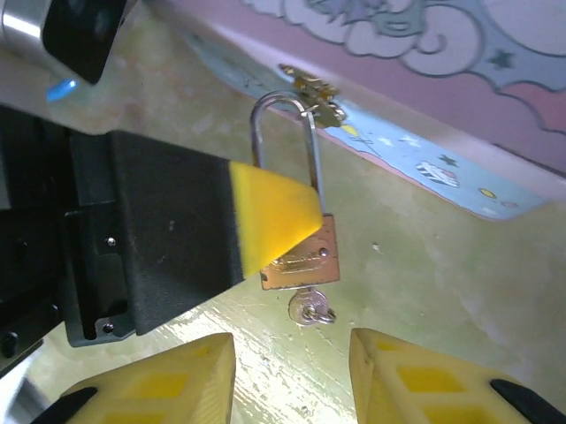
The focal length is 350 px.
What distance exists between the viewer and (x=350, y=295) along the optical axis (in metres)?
0.159

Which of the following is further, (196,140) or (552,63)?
(196,140)

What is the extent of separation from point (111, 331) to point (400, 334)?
115 millimetres

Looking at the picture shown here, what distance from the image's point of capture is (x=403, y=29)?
0.096 metres

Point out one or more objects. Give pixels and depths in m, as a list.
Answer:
- tiny metal key (309, 309): 0.135 m
- small brass-yellow padlock (303, 263): 0.129 m

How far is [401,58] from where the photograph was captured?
0.309 feet

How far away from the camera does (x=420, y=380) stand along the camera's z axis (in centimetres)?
7.2

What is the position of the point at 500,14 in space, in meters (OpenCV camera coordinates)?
(0.056, -0.052, 0.089)

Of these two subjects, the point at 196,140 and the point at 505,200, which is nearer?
the point at 505,200

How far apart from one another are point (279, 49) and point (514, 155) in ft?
0.239

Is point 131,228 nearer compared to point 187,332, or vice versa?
point 131,228

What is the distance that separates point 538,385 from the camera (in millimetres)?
135

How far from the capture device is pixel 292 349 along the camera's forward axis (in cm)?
16.3

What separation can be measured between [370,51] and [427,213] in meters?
0.085

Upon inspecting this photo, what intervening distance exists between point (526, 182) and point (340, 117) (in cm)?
6.6

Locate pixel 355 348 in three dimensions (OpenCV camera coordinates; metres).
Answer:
(0.017, 0.034, 0.086)

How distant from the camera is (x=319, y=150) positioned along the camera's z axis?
0.175m

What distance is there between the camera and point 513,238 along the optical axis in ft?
0.475
